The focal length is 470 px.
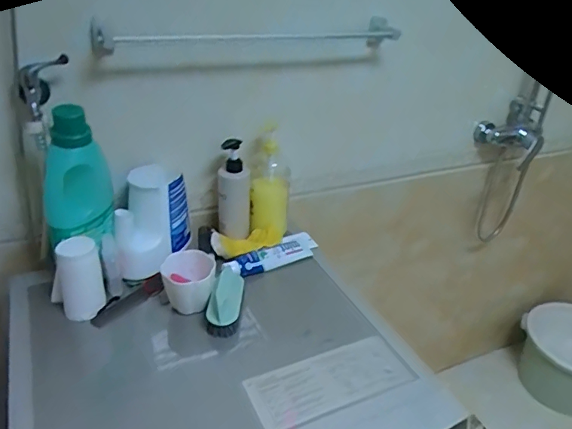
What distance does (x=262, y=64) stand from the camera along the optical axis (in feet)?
3.369

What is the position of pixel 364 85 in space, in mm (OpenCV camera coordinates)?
(192, -315, 1154)

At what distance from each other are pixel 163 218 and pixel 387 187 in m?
0.672

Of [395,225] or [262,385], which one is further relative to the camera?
[395,225]

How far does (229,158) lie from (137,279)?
0.301m

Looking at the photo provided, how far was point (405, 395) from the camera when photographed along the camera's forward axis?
2.404 ft

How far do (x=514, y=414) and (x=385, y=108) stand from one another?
1441 millimetres

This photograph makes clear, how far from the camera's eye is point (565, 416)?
1.940m

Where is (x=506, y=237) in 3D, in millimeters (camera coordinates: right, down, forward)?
(802, 84, 1726)

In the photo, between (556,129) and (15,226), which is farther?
(556,129)

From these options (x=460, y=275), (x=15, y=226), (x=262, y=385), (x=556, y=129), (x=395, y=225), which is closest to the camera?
(x=262, y=385)

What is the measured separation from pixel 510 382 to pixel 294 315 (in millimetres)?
1519

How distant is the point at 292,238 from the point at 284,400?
0.411 m

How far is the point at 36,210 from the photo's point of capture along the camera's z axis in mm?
940

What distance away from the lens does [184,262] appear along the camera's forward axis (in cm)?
90.4

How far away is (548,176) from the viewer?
1.668 metres

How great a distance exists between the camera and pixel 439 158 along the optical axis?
1.341 m

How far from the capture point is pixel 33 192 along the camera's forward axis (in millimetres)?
877

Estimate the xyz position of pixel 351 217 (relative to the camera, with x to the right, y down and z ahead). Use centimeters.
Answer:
(18.1, 0.9, 132.1)

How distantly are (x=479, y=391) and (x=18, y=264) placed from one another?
1.781 metres

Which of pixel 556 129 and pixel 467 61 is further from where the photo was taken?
pixel 556 129

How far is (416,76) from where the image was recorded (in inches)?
48.21

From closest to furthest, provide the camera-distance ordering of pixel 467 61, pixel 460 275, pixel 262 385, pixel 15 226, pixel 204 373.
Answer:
pixel 262 385 → pixel 204 373 → pixel 15 226 → pixel 467 61 → pixel 460 275
